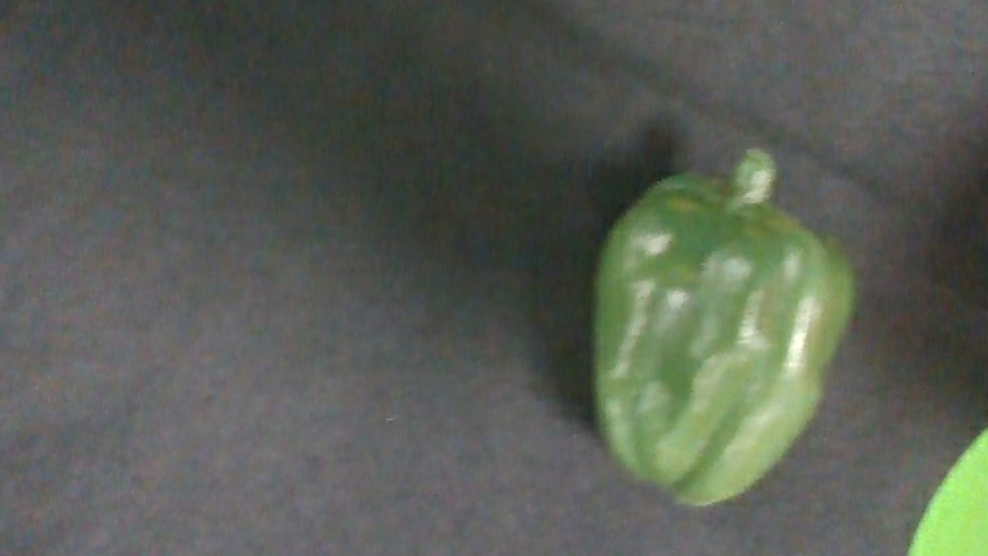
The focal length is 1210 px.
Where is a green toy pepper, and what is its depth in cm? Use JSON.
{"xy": [726, 301], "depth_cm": 21.2}
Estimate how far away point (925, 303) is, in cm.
25.2
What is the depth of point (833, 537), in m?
0.253
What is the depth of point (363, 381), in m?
0.256
